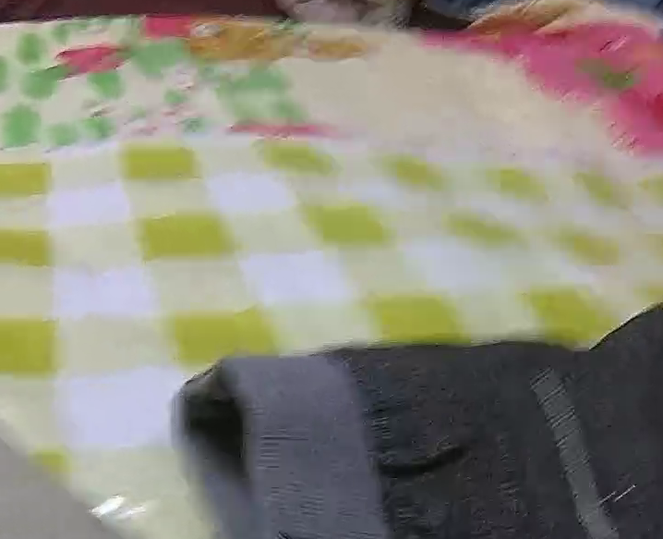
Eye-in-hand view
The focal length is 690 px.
Input: Which is closest to the camera between the checked bedspread at pixel (145, 238) and the surface at (644, 452)?
Output: The surface at (644, 452)
Input: Please report the distance between the lens and the surface at (63, 156).
Output: 51.6 centimetres
Input: Give the depth of the surface at (421, 48) relative to the camera.
Output: 108.0 centimetres
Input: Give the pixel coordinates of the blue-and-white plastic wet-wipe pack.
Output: I can't tell, because I don't see any blue-and-white plastic wet-wipe pack.
